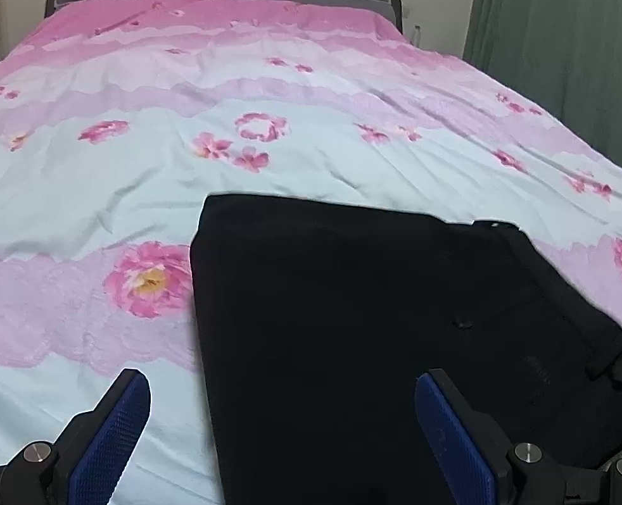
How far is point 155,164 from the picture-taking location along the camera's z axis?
0.383m

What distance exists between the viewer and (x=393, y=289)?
0.252 m

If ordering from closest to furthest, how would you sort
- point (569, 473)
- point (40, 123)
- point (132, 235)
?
point (569, 473), point (132, 235), point (40, 123)

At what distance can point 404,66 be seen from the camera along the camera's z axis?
35.09 inches

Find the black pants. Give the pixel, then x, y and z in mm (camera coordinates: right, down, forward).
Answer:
[351,378], at (22, 66, 197)

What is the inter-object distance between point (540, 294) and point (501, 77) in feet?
7.039

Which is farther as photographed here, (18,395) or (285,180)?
(285,180)

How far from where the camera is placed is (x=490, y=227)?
0.332 m

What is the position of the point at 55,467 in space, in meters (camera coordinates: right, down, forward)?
(-0.054, 0.046, 0.061)

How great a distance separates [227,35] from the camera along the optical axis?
0.976 meters

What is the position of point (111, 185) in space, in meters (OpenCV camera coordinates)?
(-0.197, -0.069, 0.349)

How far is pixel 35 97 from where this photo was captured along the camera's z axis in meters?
0.534

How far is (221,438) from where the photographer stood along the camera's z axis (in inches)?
6.39

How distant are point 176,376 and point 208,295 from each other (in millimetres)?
55

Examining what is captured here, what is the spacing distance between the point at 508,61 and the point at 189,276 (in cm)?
226.1

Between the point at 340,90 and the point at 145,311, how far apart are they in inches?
20.29

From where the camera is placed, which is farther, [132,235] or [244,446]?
[132,235]

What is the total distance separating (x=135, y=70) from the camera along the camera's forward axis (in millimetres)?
609
